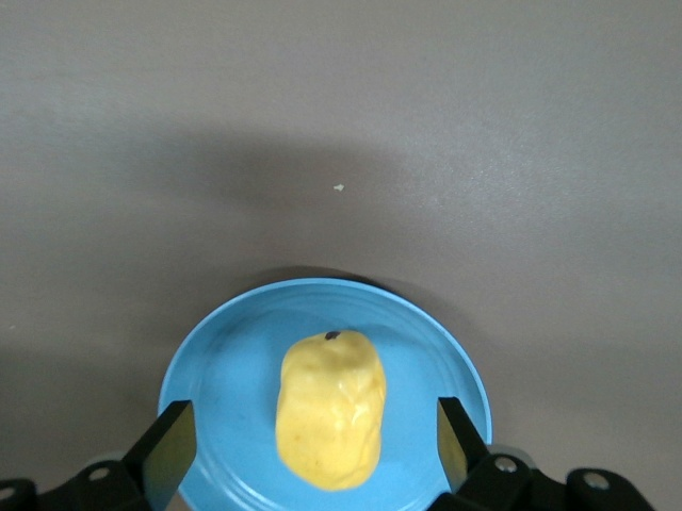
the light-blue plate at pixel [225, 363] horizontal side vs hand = left
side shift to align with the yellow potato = 5 millimeters right
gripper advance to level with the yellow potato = 48 millimeters
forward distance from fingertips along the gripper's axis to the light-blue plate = 95 millimeters
